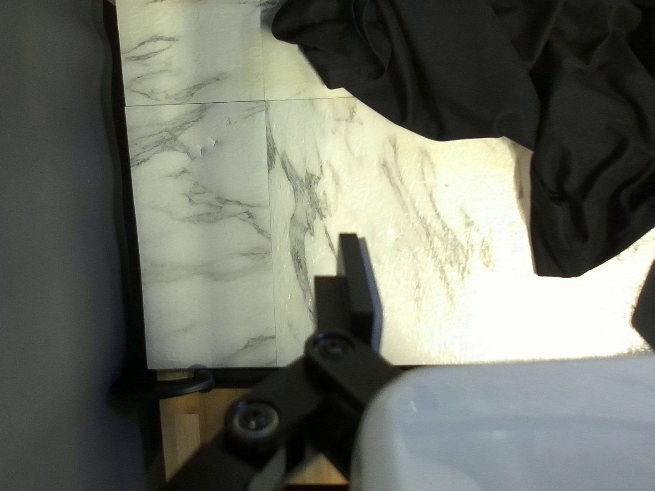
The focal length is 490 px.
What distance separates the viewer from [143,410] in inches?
23.73

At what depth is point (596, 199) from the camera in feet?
1.748

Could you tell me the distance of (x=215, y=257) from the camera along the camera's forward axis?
0.569 meters

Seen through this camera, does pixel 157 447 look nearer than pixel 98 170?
No

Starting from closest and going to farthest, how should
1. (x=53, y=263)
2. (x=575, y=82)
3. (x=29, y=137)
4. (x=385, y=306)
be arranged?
(x=29, y=137) → (x=53, y=263) → (x=575, y=82) → (x=385, y=306)

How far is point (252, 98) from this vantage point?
543 millimetres

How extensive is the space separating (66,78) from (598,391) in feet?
1.704

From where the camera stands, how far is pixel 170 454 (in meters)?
0.617

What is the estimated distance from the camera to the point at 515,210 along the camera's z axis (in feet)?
1.859

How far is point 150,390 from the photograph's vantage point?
55.6 centimetres

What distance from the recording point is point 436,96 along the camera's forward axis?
1.757 ft

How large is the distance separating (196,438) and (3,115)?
1.396ft

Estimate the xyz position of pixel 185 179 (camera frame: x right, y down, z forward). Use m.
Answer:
(-0.159, -0.074, 0.555)

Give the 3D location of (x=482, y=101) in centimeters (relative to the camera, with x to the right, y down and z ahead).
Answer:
(16.2, -15.1, 54.2)

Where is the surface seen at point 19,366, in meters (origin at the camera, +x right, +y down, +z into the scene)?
(-0.248, 0.097, 0.386)

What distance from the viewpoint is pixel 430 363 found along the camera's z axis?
23.32 inches

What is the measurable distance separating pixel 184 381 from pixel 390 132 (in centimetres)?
36.6

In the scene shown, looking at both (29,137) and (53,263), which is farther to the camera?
(53,263)

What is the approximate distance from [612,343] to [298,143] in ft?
1.385

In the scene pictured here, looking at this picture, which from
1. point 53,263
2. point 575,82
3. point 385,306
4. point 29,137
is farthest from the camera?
point 385,306

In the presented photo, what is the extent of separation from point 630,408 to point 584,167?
19.91 inches

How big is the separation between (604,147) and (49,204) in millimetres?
534

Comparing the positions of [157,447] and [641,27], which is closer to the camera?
[641,27]
